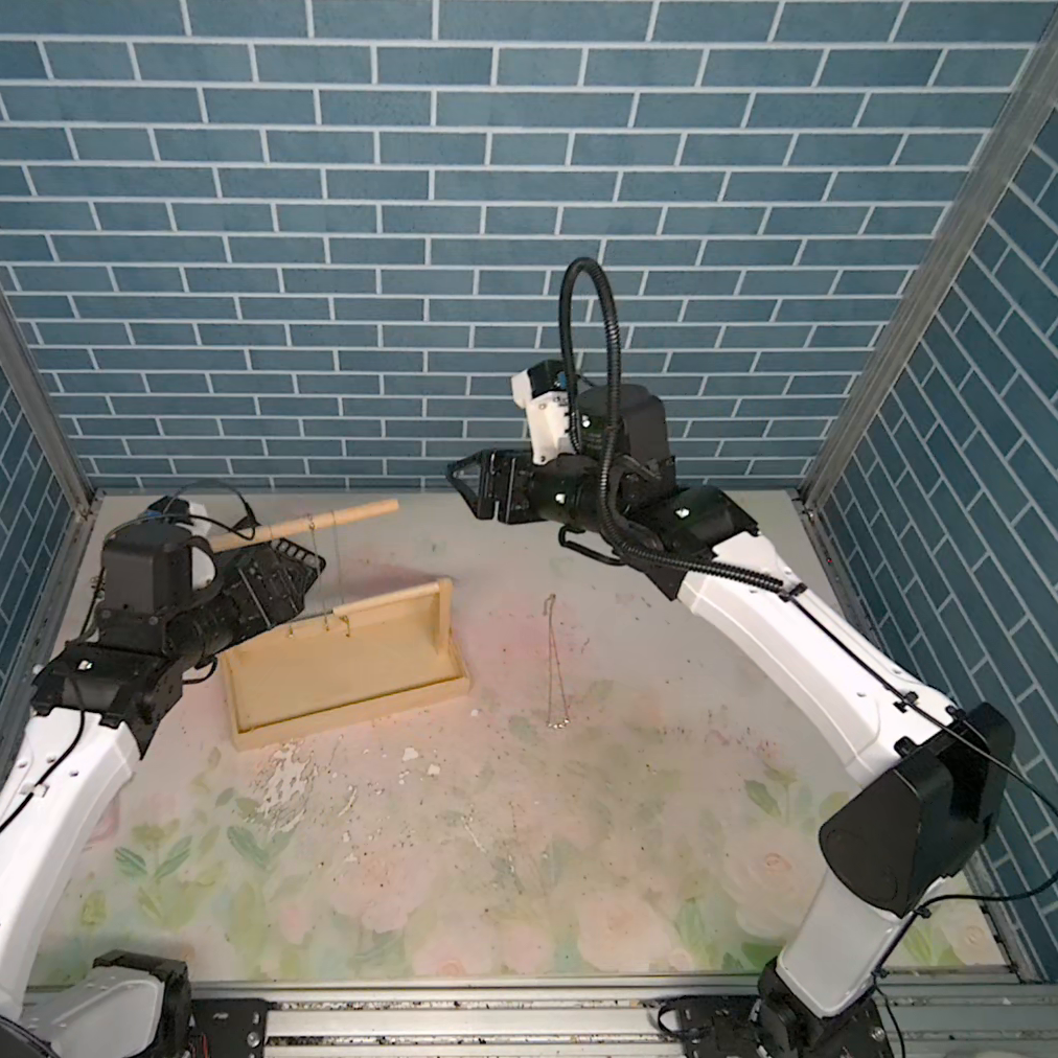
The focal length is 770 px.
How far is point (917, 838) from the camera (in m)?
0.448
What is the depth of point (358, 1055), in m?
0.755
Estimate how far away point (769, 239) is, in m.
0.946
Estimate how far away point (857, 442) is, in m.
1.163
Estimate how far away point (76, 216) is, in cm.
92.1
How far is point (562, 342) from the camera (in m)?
0.652
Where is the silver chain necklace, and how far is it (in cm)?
(557, 702), 99.9 cm
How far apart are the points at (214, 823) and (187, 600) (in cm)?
39.9
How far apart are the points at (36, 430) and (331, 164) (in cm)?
59.1
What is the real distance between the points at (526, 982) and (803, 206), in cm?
93.5
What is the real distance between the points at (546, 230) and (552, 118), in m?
0.125
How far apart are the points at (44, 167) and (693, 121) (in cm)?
72.8
